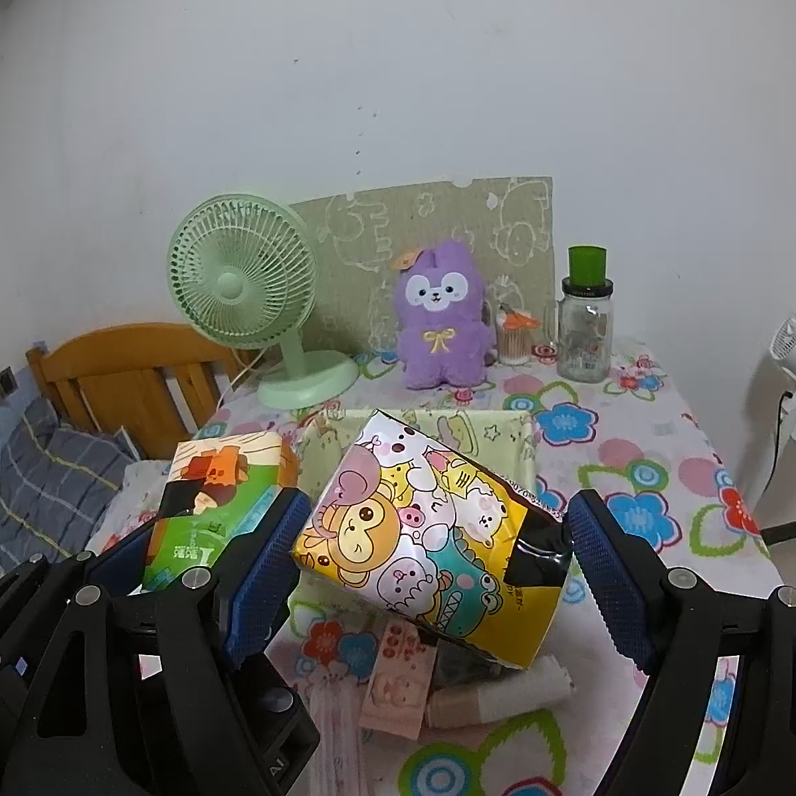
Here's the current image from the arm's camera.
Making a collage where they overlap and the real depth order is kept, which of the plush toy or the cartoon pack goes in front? the cartoon pack
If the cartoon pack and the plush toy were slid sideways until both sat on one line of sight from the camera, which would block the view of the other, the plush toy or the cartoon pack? the cartoon pack
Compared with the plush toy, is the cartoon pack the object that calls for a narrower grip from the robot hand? yes
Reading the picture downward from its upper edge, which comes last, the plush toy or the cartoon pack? the cartoon pack
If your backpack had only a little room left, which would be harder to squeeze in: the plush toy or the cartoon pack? the plush toy
